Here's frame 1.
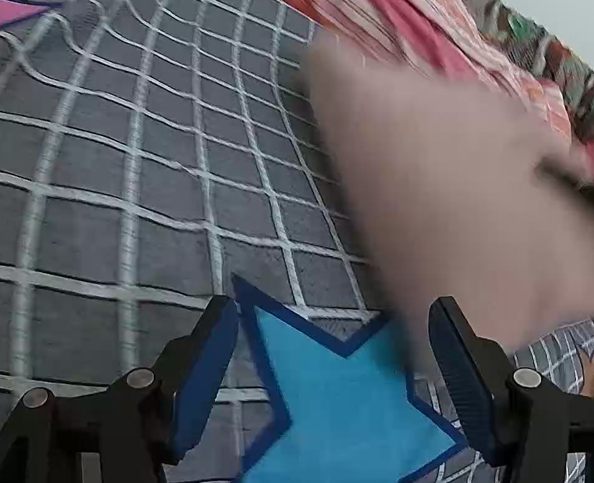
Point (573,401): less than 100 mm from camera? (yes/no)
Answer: Yes.
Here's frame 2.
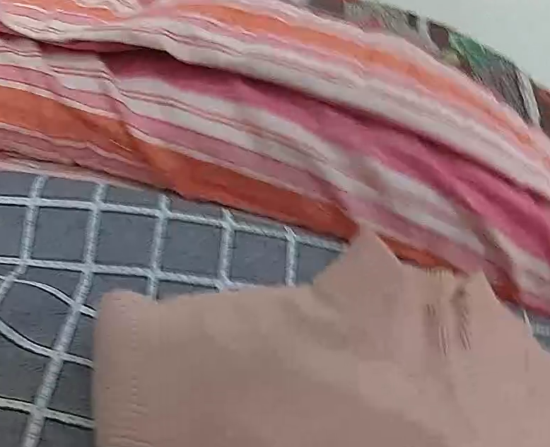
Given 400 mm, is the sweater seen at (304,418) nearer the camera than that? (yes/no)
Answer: Yes.
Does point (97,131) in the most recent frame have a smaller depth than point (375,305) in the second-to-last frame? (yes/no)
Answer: No.
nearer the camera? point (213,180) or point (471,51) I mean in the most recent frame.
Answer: Point (213,180).
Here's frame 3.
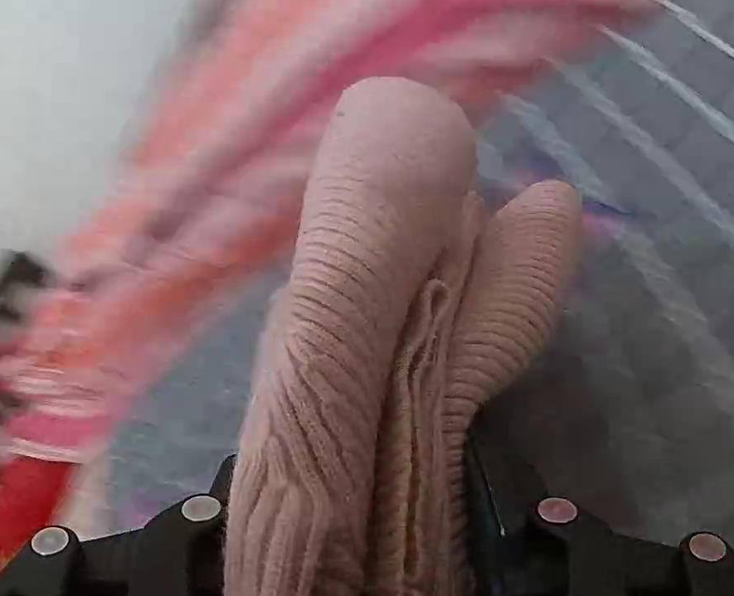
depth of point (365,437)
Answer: 87 mm.
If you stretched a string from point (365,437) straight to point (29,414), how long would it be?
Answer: 1033 mm.
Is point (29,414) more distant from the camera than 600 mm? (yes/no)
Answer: Yes.
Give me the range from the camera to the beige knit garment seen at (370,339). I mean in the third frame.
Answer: 94 mm.
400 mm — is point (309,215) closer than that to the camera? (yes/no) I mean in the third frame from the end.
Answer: Yes.
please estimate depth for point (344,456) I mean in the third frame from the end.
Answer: 159 mm.
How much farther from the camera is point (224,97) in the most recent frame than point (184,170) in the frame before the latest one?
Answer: 97 mm.
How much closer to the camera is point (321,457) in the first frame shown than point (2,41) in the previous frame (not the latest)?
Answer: 175 mm.
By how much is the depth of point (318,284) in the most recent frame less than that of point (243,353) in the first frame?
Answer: 57 mm.
